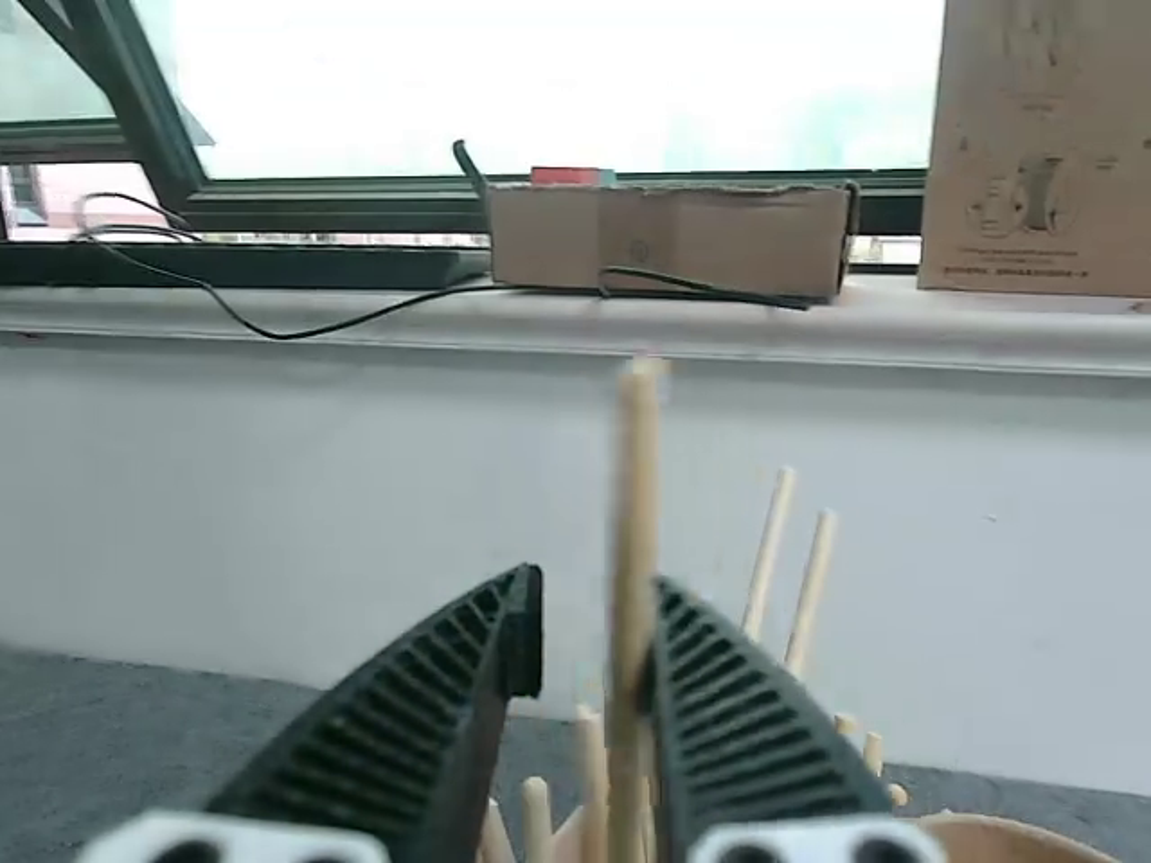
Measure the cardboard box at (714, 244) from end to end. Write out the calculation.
Real span ~ 17.8 cm
Opposite edges: (491, 244), (847, 244)
Span in the image = 847 - 491 = 356 px
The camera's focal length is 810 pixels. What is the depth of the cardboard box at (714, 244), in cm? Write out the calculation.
Depth = focal length * real span / span in the image = 810 * 17.8 / 356 = 40.5 cm
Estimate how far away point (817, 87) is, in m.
0.668
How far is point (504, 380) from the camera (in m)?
0.472
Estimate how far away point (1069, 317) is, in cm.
36.9
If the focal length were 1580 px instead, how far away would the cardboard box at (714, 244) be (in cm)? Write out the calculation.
Depth = focal length * real span / span in the image = 1580 * 17.8 / 356 = 79.0 cm
